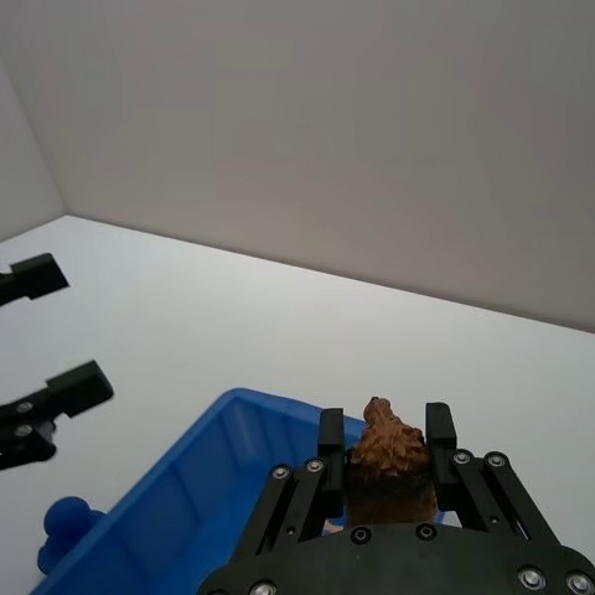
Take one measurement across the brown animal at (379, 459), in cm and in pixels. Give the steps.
Actual span ~ 2.5 cm
Edges: (350, 461), (429, 457)
Span in the image = sqrt((429 - 350)**2 + (461 - 457)**2) = 79 px
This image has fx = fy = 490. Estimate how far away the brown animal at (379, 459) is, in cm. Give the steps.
Distance from the camera = focal length * actual span / span in the image = 490 * 2.5 / 79 = 15.5 cm
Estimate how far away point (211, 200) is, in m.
0.664
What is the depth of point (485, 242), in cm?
50.7
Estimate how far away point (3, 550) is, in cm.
34.3
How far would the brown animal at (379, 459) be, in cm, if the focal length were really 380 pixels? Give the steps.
Distance from the camera = focal length * actual span / span in the image = 380 * 2.5 / 79 = 12.0 cm
